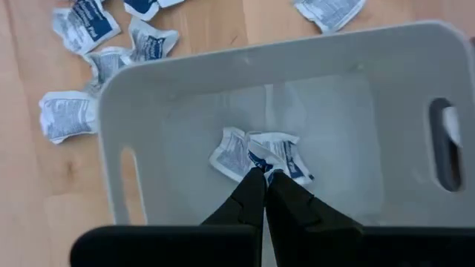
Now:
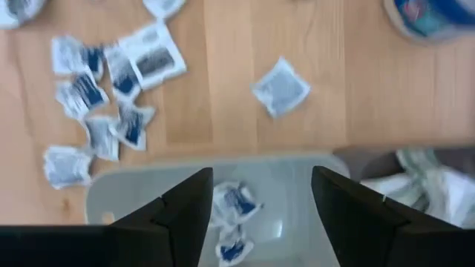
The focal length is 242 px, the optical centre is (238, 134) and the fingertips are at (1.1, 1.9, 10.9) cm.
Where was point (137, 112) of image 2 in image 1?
[156, 37]
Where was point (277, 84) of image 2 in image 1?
out of view
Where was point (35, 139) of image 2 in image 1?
[28, 86]
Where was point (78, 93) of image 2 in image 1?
[79, 20]
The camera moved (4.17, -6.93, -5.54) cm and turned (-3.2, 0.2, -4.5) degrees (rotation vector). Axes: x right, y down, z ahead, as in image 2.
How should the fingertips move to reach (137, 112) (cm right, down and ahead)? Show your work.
Same point in image 1: (156, 37)
Lens distortion: small
Corrected for the turn = (156, 37) rotated by (3.2, -0.2, 4.5) degrees = (162, 14)
Parallax in y = 14 - 112 = -98 px
Pixels from centre = 14 - 134 = -120 px
Depth = (focal length · move down - pixels from centre · move ahead) / parallax = (242 · (-6.93) - (-120) · (-5.54)) / (-98) = (-1677.06 - 664.8) / (-98) = -2341.86 / (-98) = 23.9 cm
Right of the camera = (x - centre x) · depth / focal length = (137 - 238) · 23.9 / 242 = -10.0 cm
Down from the camera = (y - centre y) · depth / focal length = (112 - 134) · 23.9 / 242 = -2.2 cm
Offset = (right, down, depth) - fingertips = (-10.0, -2.2, 23.9) - (1.1, 1.9, 10.9) = (-11.1, -4.1, 13.0) cm
Would closing now pinch that exact spot? no
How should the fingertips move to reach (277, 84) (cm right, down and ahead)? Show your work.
Same point in image 1: out of view, so can't triangulate
Depth by eye ≈ 24.4 cm
Right of the camera = (x - centre x) · depth / focal length = (277 - 238) · 24.4 / 242 = 3.9 cm
Down from the camera = (y - centre y) · depth / focal length = (84 - 134) · 24.4 / 242 = -5.0 cm
Offset = (right, down, depth) - fingertips = (3.9, -5.0, 24.4) - (1.1, 1.9, 10.9) = (2.8, -6.9, 13.5) cm
Would closing now pinch that exact spot? no
